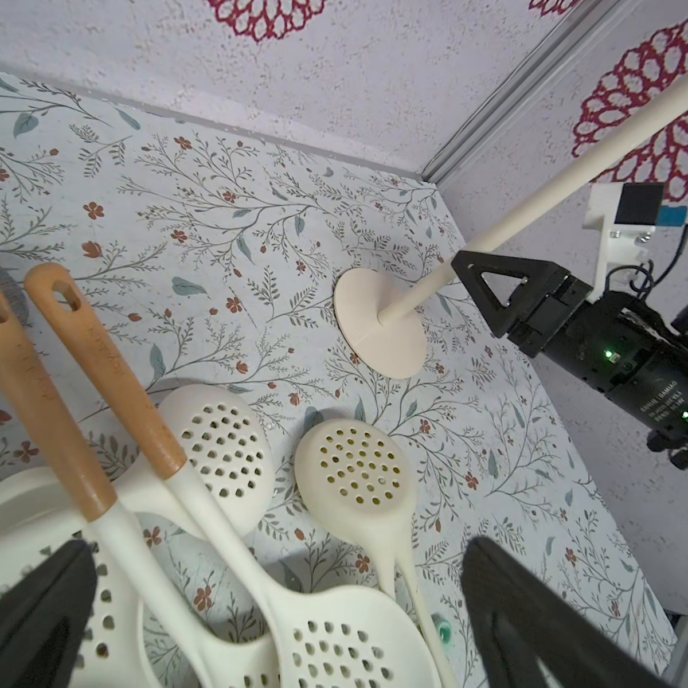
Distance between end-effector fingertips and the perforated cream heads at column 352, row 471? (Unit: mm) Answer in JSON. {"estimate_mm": 214}
